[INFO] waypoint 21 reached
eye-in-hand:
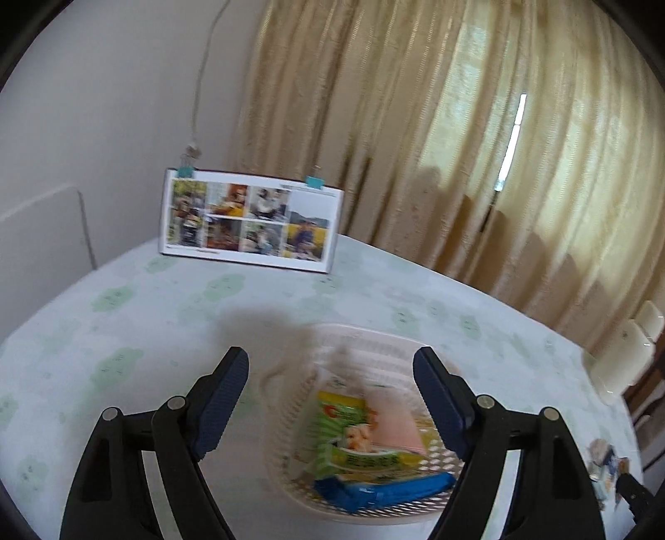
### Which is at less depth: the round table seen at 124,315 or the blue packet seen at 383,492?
The nearer one is the blue packet.

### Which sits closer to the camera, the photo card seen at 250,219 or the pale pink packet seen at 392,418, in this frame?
The pale pink packet.

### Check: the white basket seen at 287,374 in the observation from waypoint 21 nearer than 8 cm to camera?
no

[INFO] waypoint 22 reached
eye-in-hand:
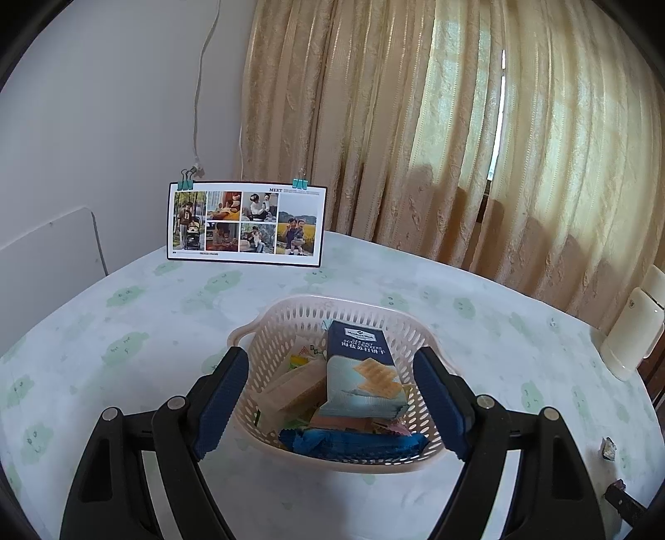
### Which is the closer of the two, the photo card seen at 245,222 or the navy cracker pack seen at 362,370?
The navy cracker pack is the nearer one.

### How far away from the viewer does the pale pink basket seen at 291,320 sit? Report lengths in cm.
Looks like 24.5 cm.

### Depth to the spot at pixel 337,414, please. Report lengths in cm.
The spot at pixel 337,414 sits about 14.3 cm away.

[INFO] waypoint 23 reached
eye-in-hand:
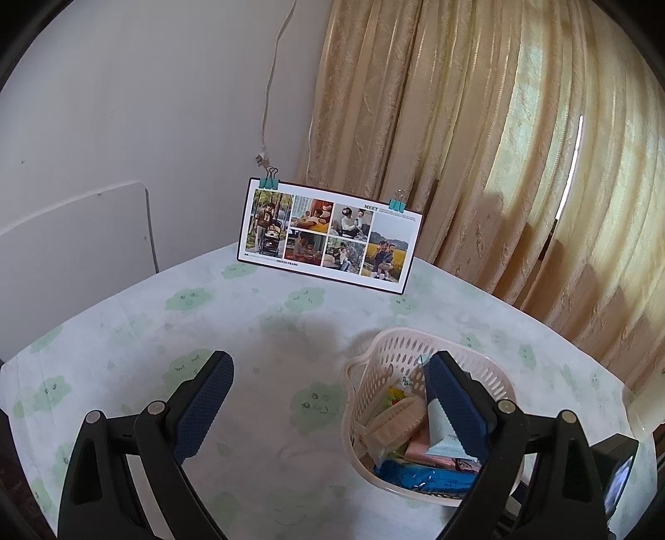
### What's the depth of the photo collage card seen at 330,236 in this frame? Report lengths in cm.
About 40.5 cm.

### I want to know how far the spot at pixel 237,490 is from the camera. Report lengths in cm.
The camera is 14.2 cm from the spot at pixel 237,490.

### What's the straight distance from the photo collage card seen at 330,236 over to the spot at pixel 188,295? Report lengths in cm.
Approximately 23.5 cm.

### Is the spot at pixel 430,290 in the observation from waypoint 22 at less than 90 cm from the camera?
yes

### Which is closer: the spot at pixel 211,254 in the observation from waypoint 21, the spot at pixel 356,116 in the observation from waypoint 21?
That would be the spot at pixel 211,254 in the observation from waypoint 21.

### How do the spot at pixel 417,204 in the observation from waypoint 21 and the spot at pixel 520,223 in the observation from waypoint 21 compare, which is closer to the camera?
The nearer one is the spot at pixel 520,223 in the observation from waypoint 21.

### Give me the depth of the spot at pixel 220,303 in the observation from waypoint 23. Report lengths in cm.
That's 32.2 cm.

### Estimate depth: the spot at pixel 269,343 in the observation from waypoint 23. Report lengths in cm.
Around 28.7 cm.

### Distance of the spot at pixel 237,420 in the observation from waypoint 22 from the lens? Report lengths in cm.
12.7 cm or so.

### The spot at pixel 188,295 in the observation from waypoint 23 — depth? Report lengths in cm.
It's roughly 31.9 cm from the lens.

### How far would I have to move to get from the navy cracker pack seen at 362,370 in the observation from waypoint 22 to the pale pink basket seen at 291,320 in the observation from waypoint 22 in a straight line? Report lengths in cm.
About 9.5 cm apart.

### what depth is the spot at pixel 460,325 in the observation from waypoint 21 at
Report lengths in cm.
Maybe 39.5 cm.

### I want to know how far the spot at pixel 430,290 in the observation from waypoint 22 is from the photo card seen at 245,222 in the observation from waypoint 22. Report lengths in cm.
They're about 35.0 cm apart.

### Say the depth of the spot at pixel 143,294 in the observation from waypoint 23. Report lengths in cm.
29.5 cm or so.

